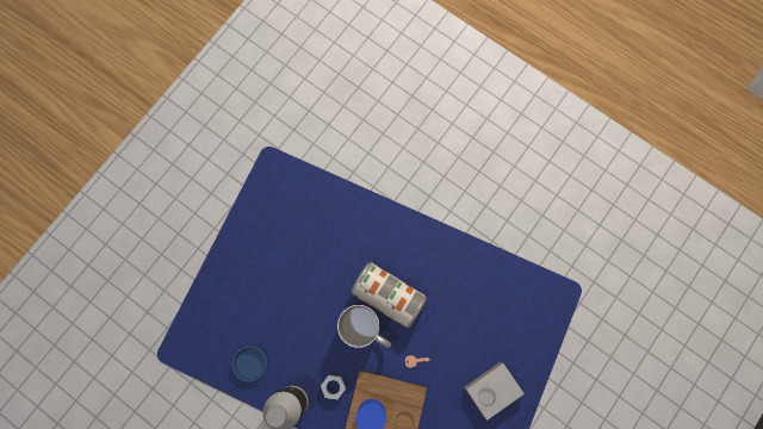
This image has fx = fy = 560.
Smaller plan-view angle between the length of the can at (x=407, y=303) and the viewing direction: 57°
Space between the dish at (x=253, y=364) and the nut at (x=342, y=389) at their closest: 0.10 m
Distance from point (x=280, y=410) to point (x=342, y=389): 0.16 m
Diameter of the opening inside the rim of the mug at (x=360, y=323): 0.07 m
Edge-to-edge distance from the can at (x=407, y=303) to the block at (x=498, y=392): 0.14 m
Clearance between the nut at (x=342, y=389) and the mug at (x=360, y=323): 0.06 m
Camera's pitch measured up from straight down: 11°
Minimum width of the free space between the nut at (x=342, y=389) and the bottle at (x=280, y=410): 0.03 m
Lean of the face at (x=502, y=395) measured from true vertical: 89°
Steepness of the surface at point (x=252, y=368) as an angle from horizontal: 0°
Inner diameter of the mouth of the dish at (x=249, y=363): 0.06 m
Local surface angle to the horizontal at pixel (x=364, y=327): 0°
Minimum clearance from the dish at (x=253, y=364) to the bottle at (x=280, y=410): 0.04 m
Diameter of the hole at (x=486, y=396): 0.03 m
